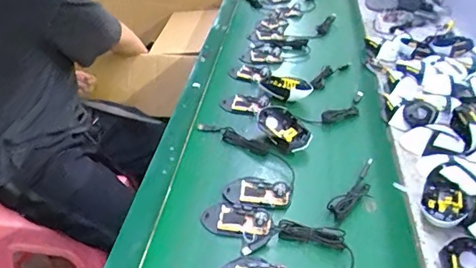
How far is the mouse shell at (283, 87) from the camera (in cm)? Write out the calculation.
Endpoints: (258, 84), (313, 90)
Physical size ≈ 12.2 cm
Size in the image = sqrt((313 - 258)^2 + (90 - 84)^2) = 55 px
Focal length ≈ 460 px
Depth = focal length * physical size / size in the image = 460 * 12.2 / 55 = 102.0 cm
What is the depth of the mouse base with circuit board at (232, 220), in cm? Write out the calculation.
Endpoints: (201, 215), (271, 228)
Physical size ≈ 11.1 cm
Size in the image = sqrt((271 - 201)^2 + (228 - 215)^2) = 71 px
Depth = focal length * physical size / size in the image = 460 * 11.1 / 71 = 71.9 cm
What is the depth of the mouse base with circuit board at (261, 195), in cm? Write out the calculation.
Endpoints: (225, 187), (291, 198)
Physical size ≈ 11.1 cm
Size in the image = sqrt((291 - 225)^2 + (198 - 187)^2) = 67 px
Depth = focal length * physical size / size in the image = 460 * 11.1 / 67 = 76.2 cm
